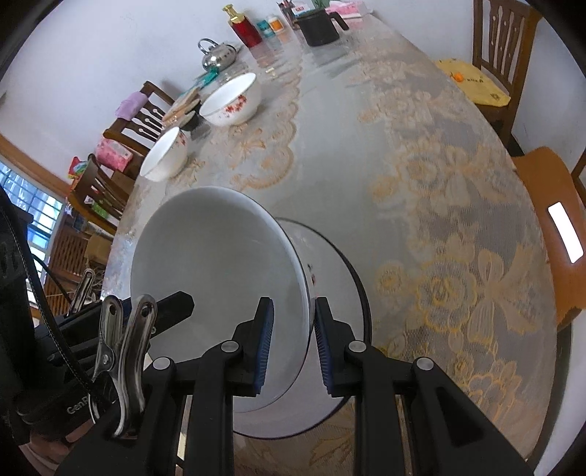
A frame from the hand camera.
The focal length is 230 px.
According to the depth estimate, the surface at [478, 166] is 16.3 cm from the camera.
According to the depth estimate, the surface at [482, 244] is 14.3 cm from the camera.
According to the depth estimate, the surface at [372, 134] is 23.4 cm from the camera.
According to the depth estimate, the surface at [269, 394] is 9.5 cm from the camera.
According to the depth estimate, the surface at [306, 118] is 29.6 cm from the camera.
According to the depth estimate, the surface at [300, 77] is 36.4 cm from the camera.
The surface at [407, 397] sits 6.0 cm from the camera.
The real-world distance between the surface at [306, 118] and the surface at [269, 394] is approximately 33.4 cm.
